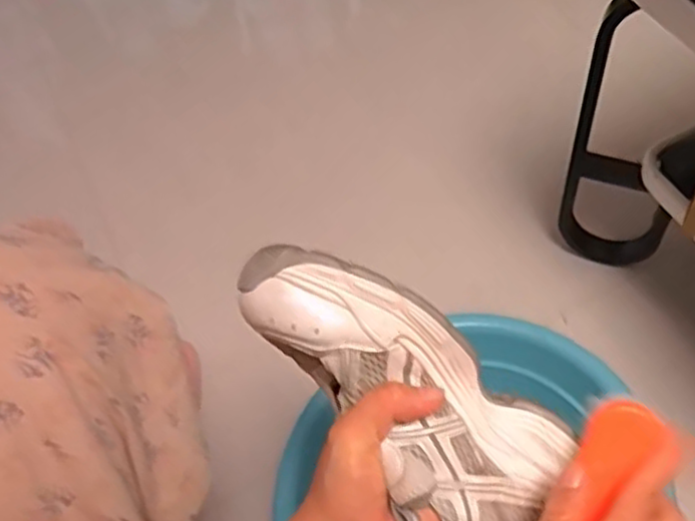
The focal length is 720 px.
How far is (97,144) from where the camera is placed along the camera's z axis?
2.058 metres

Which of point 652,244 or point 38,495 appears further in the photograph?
point 652,244

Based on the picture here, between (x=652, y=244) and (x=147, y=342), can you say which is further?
(x=652, y=244)

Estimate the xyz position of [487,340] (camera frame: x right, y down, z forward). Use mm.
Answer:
(146, 82, 731)

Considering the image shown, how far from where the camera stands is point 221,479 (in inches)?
31.86

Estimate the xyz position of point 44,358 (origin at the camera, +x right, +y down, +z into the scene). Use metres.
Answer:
(-0.140, 0.045, 0.367)

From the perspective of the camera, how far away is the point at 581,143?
0.766 meters

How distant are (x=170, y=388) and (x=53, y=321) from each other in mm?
93

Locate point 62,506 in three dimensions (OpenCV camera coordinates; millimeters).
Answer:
(-134, 117, 375)

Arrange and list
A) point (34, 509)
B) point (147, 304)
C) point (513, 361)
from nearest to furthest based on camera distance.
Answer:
point (34, 509), point (147, 304), point (513, 361)

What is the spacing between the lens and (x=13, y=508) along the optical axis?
1.174ft

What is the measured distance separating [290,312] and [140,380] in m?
0.112

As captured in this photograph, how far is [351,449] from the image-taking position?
36.6 cm

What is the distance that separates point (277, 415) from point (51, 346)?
1.523 ft

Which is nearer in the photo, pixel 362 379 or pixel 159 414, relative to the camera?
pixel 362 379

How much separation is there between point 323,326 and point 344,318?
0.45 inches

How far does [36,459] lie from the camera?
14.24 inches

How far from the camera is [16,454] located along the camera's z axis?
35.7cm

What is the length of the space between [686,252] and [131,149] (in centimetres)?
156.0

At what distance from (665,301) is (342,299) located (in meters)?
0.628

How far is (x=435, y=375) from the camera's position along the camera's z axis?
1.282ft

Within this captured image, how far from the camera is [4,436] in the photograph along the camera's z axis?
13.96 inches

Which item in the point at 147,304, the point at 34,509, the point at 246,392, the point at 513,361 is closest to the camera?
the point at 34,509
